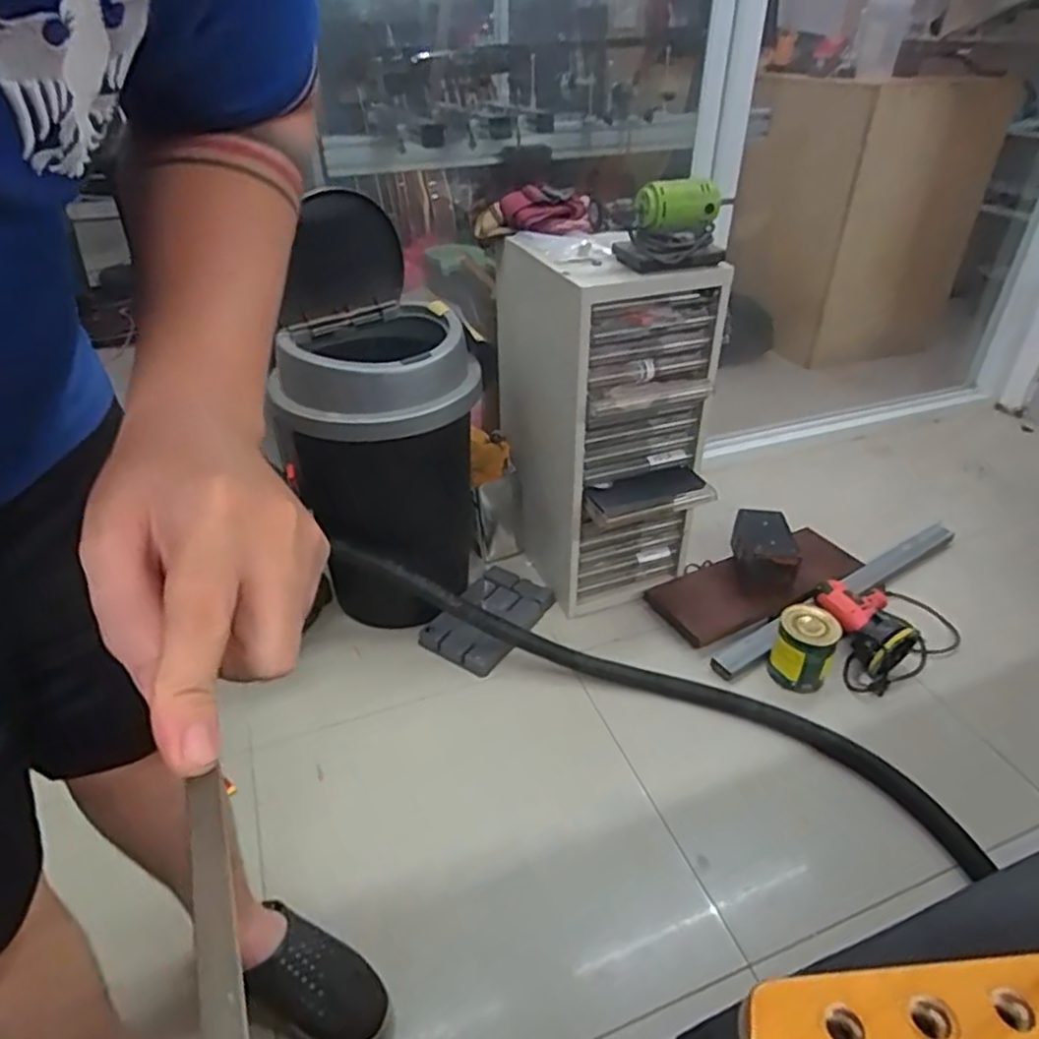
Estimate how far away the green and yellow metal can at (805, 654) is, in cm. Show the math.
Edge pixels: (818, 606), (784, 689)
Physical size ~ 16.9 cm
Size in the image = sqrt((818 - 784)**2 + (689 - 606)**2) = 90 px
Focal length ~ 700 px
Depth = focal length * physical size / size in the image = 700 * 16.9 / 90 = 131.4 cm
